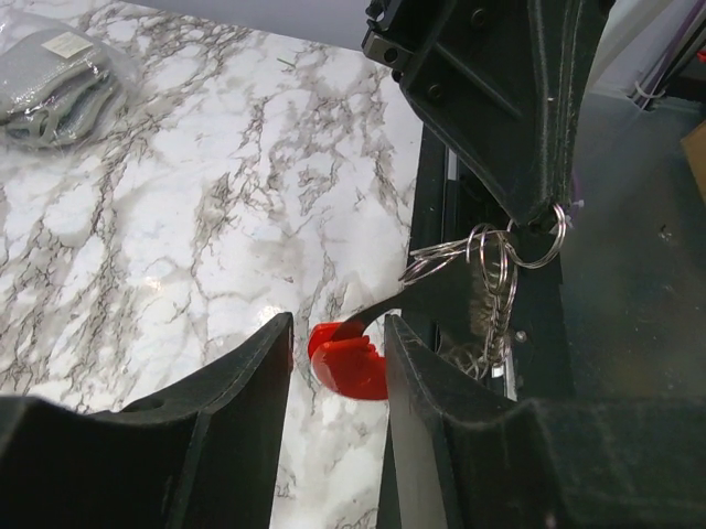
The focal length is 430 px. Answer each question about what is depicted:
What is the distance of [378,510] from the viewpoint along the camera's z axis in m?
0.311

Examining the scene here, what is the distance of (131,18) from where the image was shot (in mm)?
615

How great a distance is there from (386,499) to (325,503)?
0.045 meters

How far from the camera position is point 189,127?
0.504 meters

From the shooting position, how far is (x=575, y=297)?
1.432 feet

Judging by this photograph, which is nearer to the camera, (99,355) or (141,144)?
(99,355)

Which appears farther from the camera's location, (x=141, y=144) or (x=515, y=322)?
(x=141, y=144)

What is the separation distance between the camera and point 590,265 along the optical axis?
1.518ft

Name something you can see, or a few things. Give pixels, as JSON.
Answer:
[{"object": "silver wire rings", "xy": [487, 251]}]

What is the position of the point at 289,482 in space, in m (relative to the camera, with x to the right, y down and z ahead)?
(-0.048, 0.155, 0.313)

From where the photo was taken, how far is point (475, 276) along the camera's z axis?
153mm

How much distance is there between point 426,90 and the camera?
0.577ft

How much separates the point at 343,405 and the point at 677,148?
0.597 metres

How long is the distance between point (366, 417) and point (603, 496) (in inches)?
13.13

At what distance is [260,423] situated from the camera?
0.097 m

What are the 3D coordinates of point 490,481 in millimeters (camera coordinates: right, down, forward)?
(14, 22, 45)

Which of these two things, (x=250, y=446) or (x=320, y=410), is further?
(x=320, y=410)

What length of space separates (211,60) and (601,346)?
0.587 metres
